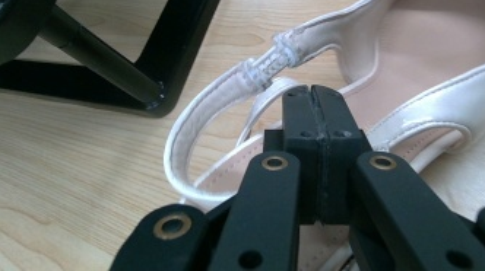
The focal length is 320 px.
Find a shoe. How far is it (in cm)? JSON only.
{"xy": [436, 41], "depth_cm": 16.3}
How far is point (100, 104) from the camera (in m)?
0.222
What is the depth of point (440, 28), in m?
0.162
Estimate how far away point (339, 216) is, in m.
0.082
